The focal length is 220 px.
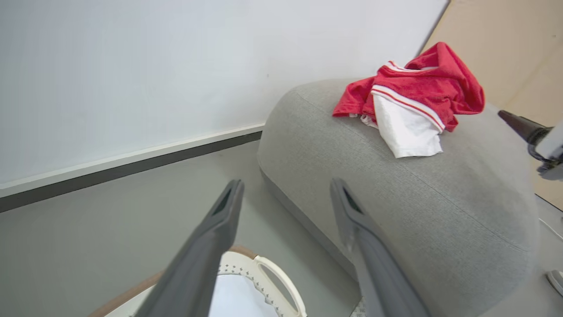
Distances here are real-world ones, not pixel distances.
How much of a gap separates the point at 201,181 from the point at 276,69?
0.430 meters

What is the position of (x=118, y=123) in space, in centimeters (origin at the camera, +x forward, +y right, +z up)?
(48.5, -37.8, 10.1)

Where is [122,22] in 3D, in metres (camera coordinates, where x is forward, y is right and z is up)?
(0.381, -0.295, 0.270)

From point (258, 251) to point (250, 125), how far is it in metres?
0.450

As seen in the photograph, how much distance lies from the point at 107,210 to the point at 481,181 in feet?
2.474

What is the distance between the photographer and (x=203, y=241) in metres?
0.069

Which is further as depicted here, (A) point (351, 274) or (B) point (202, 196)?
(B) point (202, 196)

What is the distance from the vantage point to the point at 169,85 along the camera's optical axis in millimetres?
511

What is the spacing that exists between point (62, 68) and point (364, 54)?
106.2 centimetres

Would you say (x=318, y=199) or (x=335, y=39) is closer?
(x=318, y=199)

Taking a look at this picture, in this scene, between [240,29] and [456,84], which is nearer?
[456,84]

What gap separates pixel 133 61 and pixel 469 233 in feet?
2.203

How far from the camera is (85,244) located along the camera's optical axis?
1.398 ft

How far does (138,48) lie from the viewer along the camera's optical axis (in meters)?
0.424

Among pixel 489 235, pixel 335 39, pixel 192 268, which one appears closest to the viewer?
pixel 192 268

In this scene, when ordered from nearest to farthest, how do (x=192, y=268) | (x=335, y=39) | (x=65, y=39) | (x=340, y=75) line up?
(x=192, y=268) < (x=65, y=39) < (x=335, y=39) < (x=340, y=75)

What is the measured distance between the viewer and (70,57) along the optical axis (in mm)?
360

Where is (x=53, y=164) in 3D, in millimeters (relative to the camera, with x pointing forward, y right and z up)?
(443, -496, 7)

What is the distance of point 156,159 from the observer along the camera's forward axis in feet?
1.989

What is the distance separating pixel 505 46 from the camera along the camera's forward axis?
1042 millimetres

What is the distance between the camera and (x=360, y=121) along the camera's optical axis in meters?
0.404

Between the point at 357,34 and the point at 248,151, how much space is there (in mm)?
650

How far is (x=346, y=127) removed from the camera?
0.403m
